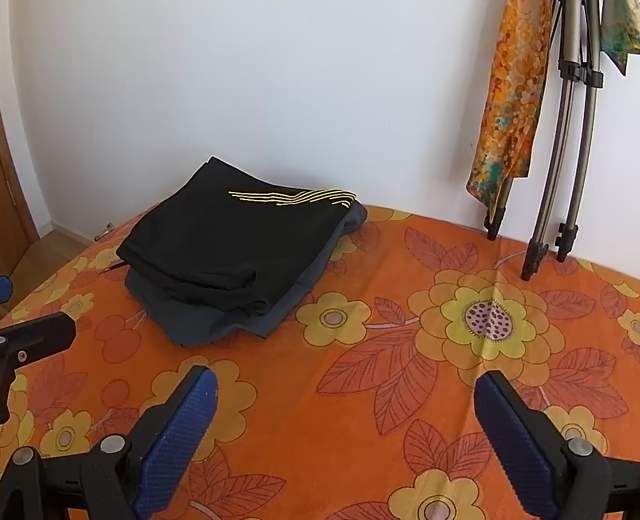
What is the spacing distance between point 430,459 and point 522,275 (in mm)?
263

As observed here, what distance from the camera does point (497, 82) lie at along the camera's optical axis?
33.0cm

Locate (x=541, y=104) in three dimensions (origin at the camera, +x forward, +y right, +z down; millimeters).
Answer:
(307, 240, -176)

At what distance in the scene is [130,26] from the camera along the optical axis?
55.5 centimetres

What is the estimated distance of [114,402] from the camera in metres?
0.265

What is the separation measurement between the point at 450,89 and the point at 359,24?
0.150m

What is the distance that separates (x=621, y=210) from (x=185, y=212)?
597 mm

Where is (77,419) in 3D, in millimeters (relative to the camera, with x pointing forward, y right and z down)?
(245, -227, 142)

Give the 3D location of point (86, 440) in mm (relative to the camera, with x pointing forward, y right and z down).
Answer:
(229, -206, 152)

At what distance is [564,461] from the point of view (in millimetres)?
56

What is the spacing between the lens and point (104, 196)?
3.048 feet

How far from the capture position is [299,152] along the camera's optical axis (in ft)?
1.805

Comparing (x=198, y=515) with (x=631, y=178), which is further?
(x=631, y=178)

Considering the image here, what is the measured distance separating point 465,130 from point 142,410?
0.482 metres

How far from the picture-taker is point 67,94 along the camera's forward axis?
2.525 ft

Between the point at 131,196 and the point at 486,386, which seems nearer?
the point at 486,386

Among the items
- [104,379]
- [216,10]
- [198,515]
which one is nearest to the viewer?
[198,515]

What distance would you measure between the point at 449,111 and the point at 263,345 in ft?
1.190

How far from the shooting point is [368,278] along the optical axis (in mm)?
400

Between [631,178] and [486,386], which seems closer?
[486,386]

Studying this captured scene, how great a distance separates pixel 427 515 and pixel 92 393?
1.013 ft

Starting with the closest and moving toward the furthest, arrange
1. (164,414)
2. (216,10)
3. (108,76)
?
(164,414), (216,10), (108,76)

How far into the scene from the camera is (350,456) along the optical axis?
0.761 ft
